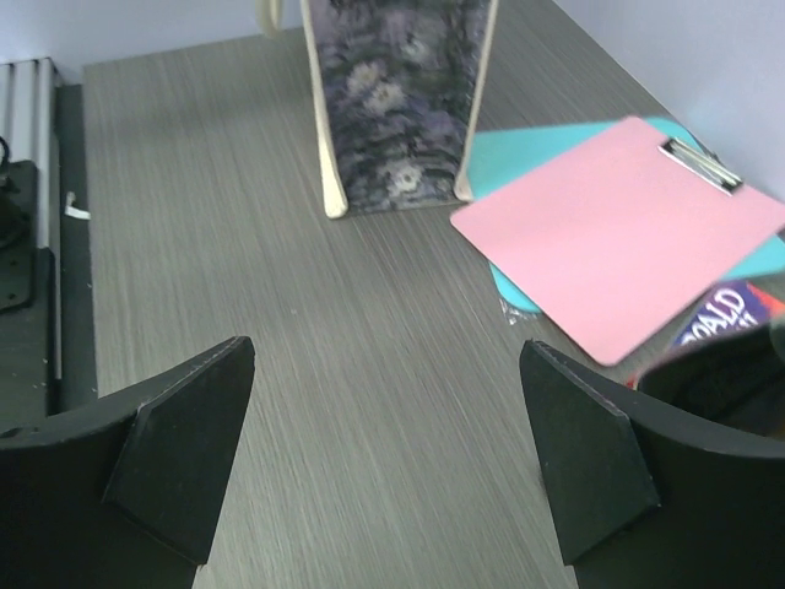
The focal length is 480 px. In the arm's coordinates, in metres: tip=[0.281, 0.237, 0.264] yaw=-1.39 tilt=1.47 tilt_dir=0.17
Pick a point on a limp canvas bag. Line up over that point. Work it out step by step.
Limp canvas bag: at (399, 66)
Spot straight below the gripper: (375, 506)
Gap right in the image ≈ 0.012 m
Gap up in the image ≈ 0.319 m
Image right, in the arm's axes = (cos(yaw), sin(yaw)) = (cos(-1.39), sin(-1.39)) = (0.180, -0.984)
Image up, in the arm's axes = (-sin(yaw), cos(yaw)) = (0.984, 0.180)
Move = gap right × image right + gap up × image up = 0.012 × (0.180, -0.984) + 0.319 × (0.984, 0.180) = (0.316, 0.046) m
Target = tip + move = (0.281, 0.237) + (0.316, 0.046) = (0.597, 0.283) m
Length of the move = √(0.316² + 0.046²) = 0.319 m
Lined up already (within 0.02 m)? 0.319 ≥ 0.02, so no
